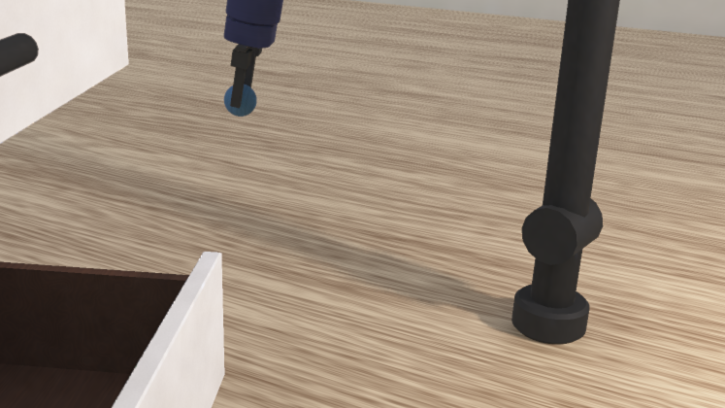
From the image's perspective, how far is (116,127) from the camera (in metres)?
1.488

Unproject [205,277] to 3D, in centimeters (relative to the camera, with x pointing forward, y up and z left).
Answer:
(48.6, -4.4, 9.4)

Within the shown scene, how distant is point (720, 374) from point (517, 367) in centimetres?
19.7

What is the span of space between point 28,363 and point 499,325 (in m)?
0.491

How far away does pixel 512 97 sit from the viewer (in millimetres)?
1824

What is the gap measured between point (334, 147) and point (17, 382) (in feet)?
3.091

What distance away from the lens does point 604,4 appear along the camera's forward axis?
28.67 inches

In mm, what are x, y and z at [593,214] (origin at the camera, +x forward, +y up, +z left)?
(821, -10, -230)

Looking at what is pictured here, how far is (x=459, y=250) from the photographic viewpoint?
104.6 cm

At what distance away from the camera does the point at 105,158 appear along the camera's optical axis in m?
1.322

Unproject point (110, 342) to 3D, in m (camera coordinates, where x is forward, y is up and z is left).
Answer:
(0.539, -0.092, 0.169)

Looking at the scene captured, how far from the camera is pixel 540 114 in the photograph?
5.574 ft

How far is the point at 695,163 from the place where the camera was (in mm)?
1426

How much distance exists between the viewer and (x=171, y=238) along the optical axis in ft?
3.413

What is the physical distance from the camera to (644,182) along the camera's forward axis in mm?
1324
